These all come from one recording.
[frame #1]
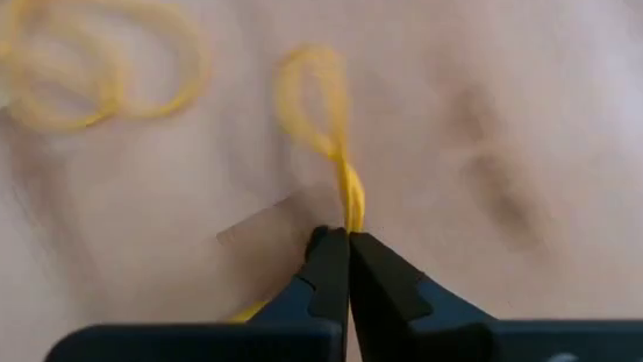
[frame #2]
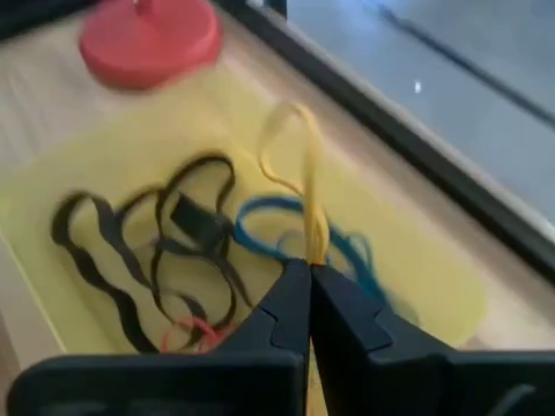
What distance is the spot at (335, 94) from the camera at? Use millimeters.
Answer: 343 mm
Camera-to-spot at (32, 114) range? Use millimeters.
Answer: 353 mm
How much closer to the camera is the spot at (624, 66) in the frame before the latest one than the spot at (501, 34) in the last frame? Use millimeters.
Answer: 1803 mm
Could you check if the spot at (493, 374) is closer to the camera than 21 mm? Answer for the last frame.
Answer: no
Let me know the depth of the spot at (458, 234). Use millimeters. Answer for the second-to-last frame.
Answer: 112 mm
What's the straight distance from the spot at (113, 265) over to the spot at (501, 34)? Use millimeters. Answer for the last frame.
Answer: 2271 mm
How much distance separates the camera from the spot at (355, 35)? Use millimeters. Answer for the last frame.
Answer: 1896 mm
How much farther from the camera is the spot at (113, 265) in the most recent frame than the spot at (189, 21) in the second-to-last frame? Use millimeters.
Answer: 167 mm
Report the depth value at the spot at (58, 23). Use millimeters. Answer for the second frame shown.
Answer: 431 mm
